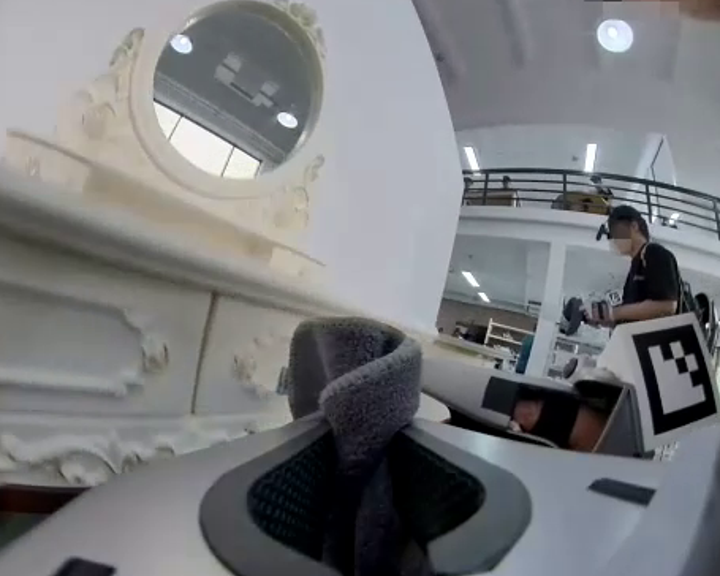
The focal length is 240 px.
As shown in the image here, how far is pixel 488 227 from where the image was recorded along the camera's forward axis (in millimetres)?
3341

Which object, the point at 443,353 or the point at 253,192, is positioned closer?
the point at 253,192

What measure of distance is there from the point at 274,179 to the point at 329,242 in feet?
0.90

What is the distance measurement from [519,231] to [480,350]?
118.61 inches

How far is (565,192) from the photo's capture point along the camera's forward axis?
2.82 meters

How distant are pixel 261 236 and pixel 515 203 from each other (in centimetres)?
407.8

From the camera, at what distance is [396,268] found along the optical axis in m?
1.17

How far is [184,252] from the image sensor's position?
154 millimetres

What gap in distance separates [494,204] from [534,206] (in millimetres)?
629

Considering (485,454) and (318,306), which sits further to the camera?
(318,306)

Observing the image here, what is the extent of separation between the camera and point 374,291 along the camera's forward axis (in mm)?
1043

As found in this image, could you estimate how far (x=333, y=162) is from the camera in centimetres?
74.7

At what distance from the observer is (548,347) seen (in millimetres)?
2536

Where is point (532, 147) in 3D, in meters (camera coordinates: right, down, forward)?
(3.201, -2.668, 3.590)

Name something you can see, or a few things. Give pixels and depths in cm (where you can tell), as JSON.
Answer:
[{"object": "table", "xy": [29, 329]}, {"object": "cloth", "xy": [356, 378], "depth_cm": 9.0}]

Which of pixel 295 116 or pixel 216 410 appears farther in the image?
pixel 295 116

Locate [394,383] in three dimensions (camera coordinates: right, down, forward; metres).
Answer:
(0.014, 0.039, 0.091)

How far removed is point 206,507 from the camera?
0.04 meters
